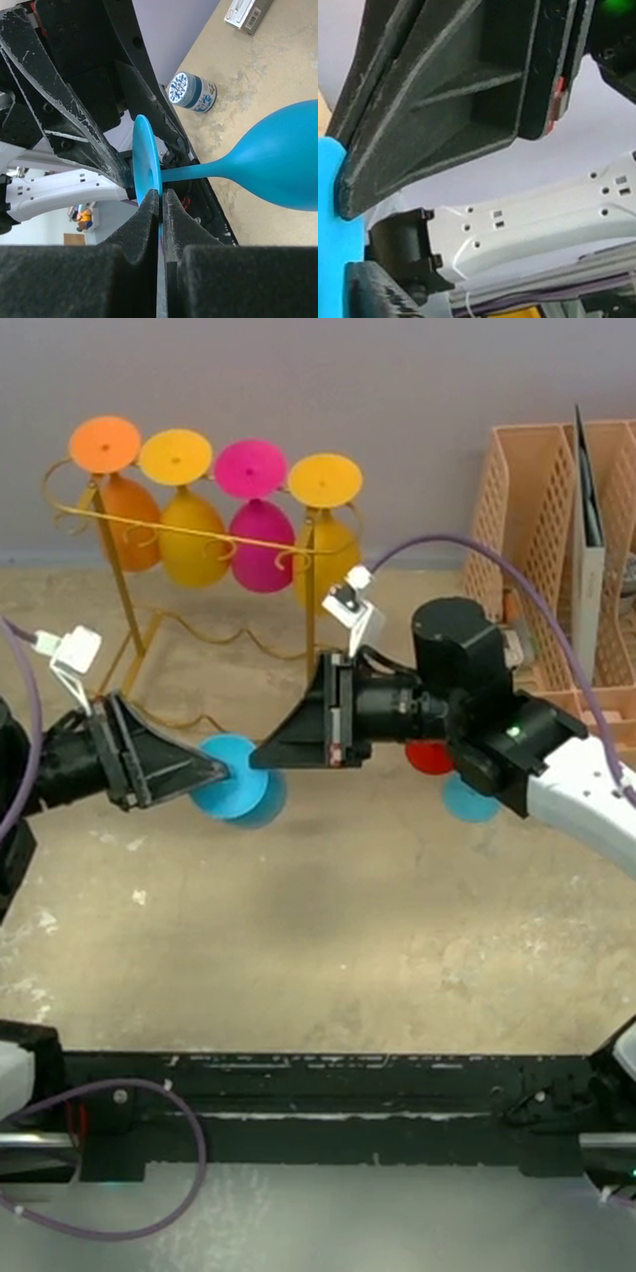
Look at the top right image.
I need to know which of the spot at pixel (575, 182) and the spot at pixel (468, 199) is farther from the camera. The spot at pixel (468, 199) is further.
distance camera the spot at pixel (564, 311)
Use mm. Maybe 1577 millimeters.
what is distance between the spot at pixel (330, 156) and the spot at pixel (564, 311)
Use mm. Roughly 1487 millimeters.
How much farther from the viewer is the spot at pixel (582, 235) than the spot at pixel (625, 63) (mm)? Around 247 millimeters deeper.
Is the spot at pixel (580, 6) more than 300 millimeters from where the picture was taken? No
